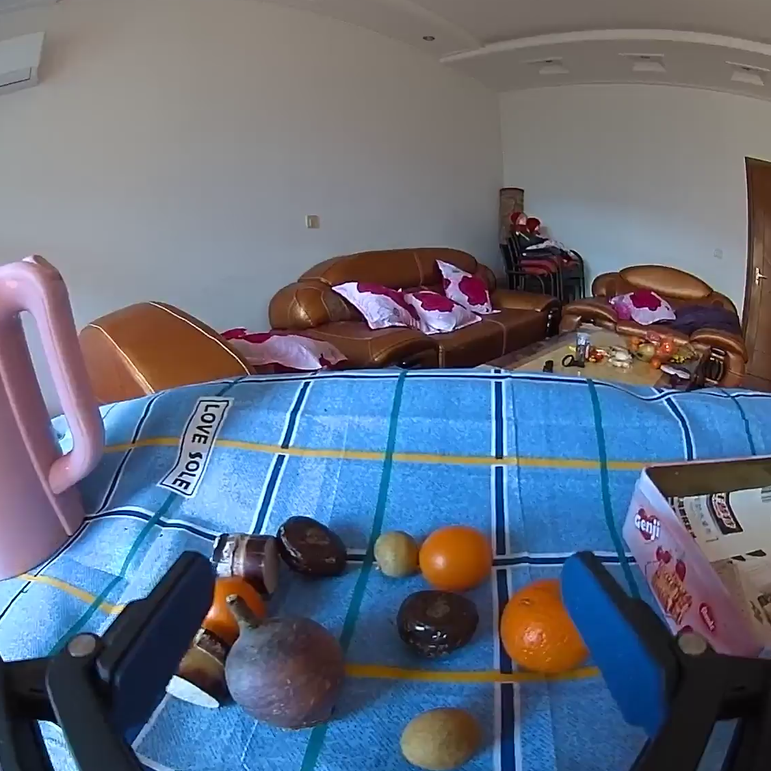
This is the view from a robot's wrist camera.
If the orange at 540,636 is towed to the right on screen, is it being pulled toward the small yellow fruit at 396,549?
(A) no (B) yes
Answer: (A)
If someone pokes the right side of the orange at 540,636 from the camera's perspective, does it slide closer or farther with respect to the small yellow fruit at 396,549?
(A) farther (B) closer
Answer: (B)
